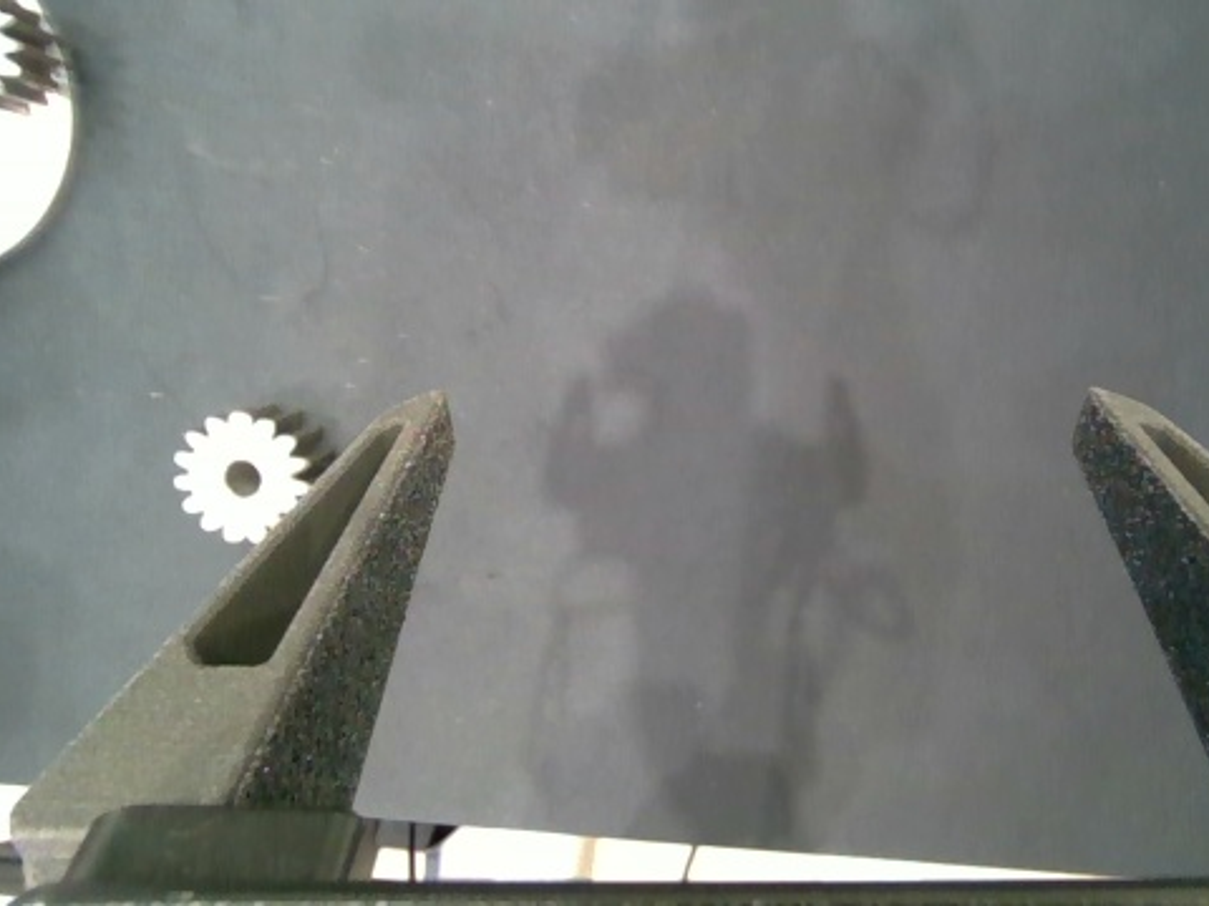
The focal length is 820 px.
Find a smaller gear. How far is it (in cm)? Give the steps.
Position in the image: (255, 461)
Opposite edges: (196, 514), (298, 412)
Apparent span = √((298 − 196)² + (514 − 412)²) = 144 px
Real span ≈ 5.3 cm
Distance from the camera = focal length × real span ÷ apparent span = 820 × 5.3 ÷ 144 = 30.2 cm
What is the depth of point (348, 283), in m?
0.33
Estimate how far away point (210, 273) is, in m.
0.33
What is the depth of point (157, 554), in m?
0.35
